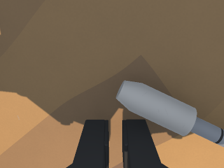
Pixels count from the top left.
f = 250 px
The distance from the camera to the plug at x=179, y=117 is 3.8 inches.
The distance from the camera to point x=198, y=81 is 4.0 inches.
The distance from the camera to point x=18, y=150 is 5.3 inches.
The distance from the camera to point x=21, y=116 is 4.9 inches.
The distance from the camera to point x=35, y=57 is 4.2 inches.
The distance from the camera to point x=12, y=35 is 4.1 inches.
